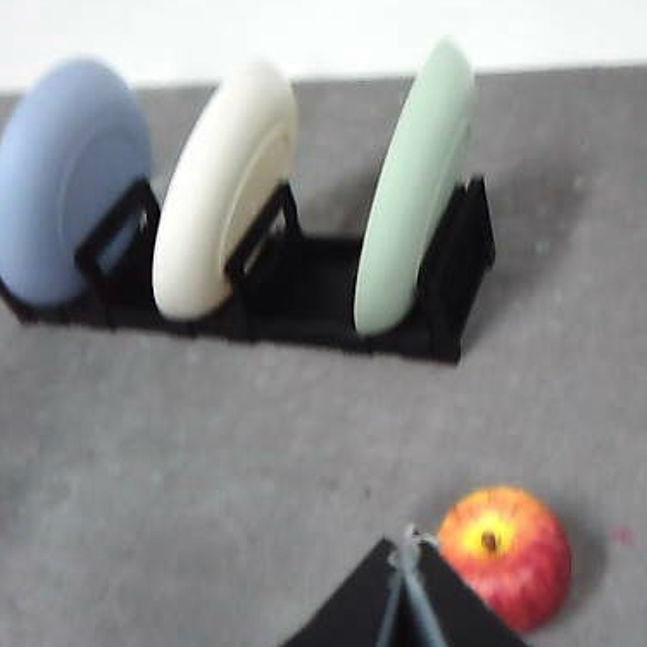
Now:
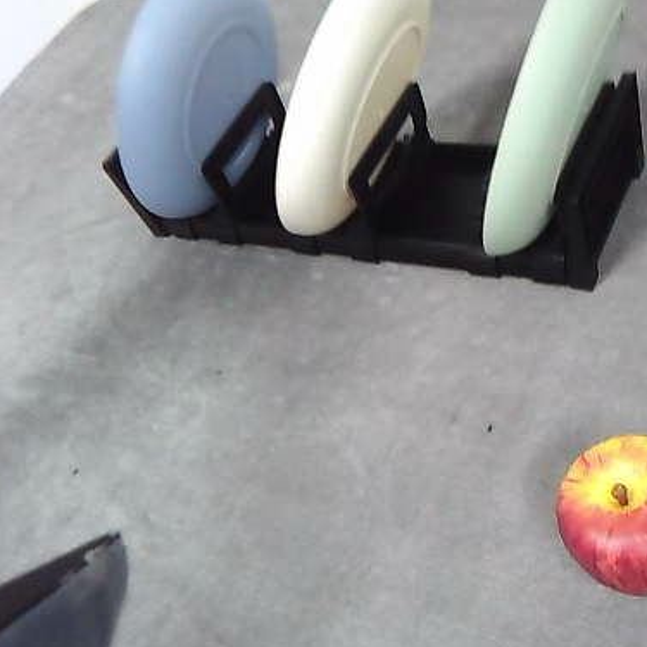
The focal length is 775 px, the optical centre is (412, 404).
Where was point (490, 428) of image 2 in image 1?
[368, 493]
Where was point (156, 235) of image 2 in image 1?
[23, 323]
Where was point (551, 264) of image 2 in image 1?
[417, 342]
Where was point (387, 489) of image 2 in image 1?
[269, 558]
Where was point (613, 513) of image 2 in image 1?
[483, 558]
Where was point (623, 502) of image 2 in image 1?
[492, 549]
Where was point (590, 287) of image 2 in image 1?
[454, 362]
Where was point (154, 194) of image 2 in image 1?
[24, 282]
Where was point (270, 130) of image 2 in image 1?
[143, 223]
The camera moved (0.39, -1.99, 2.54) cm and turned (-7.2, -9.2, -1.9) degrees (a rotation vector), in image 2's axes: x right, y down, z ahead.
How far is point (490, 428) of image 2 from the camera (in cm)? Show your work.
In image 1: (368, 493)
Lens distortion: small
Corrected for the turn = (368, 493) rotated by (7.2, 9.2, 1.9) degrees = (491, 396)
Parallax in y = 396 - 428 = -32 px
Pixels from centre = 396 - 404 = -8 px
Depth = (focal length * move down - pixels from centre * move ahead) / parallax = (775 * (-1.99) - (-8) * 2.54) / (-32) = (-1542.25 - (-20.32)) / (-32) = -1521.93 / (-32) = 47.6 cm
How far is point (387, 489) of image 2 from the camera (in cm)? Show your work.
In image 1: (269, 558)
Lens distortion: small
Corrected for the turn = (269, 558) rotated by (7.2, 9.2, 1.9) degrees = (393, 454)
Parallax in y = 454 - 489 = -35 px
Pixels from centre = 454 - 404 = 50 px
Depth = (focal length * move down - pixels from centre * move ahead) / parallax = (775 * (-1.99) - 50 * 2.54) / (-35) = (-1542.25 - 127) / (-35) = -1669.25 / (-35) = 47.7 cm
